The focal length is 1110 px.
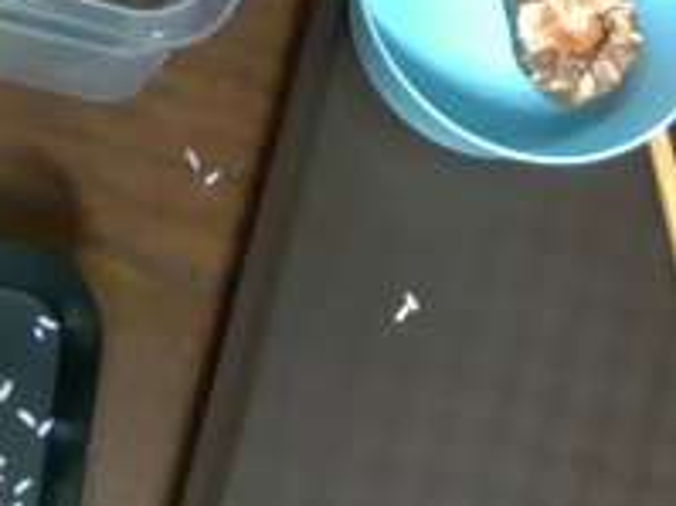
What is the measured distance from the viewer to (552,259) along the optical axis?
0.379 m

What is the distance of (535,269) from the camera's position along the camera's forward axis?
1.234 feet

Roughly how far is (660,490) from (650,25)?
0.155 m

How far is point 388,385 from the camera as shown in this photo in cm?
35.6

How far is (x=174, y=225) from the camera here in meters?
0.348

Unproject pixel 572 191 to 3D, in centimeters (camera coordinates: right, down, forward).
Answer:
(7.9, -2.0, 38.4)

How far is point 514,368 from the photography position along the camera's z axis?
36.9 cm

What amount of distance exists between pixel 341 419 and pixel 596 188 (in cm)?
12.0

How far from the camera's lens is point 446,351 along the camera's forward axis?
0.364m

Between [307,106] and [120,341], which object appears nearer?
[120,341]

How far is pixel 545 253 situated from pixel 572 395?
4.9 cm

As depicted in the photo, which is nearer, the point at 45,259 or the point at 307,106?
the point at 45,259

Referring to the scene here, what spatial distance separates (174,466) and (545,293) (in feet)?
0.446

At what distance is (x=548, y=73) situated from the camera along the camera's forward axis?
374 millimetres

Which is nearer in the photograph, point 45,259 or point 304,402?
point 45,259

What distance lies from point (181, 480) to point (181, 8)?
15.1 centimetres

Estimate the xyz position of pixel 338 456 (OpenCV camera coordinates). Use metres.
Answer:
(0.000, 0.065, 0.348)

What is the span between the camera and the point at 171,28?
258mm

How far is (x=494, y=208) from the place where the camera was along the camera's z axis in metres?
0.375

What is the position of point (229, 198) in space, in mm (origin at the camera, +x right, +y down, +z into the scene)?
(-35, -17, 354)

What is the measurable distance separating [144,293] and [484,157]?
0.398ft
